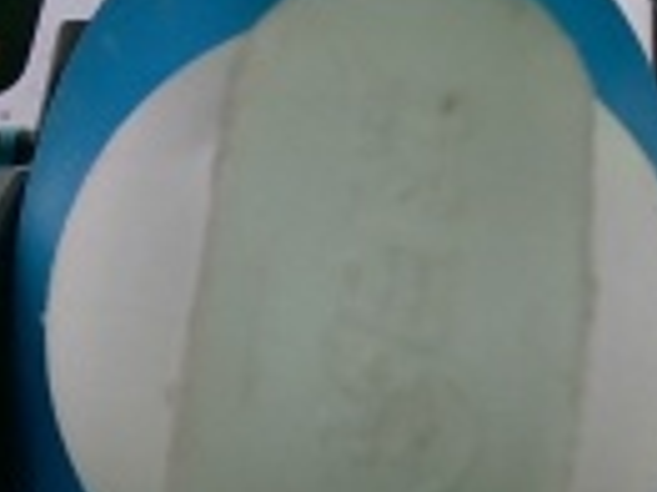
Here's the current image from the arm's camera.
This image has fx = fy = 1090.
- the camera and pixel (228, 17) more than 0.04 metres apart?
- Yes.
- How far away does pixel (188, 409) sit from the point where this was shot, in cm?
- 6.0 centimetres.
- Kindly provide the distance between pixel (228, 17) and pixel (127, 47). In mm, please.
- 9 millimetres.
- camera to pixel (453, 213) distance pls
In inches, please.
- 2.2 inches.
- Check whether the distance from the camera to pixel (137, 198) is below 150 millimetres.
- Yes.
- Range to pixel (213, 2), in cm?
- 7.3 centimetres.
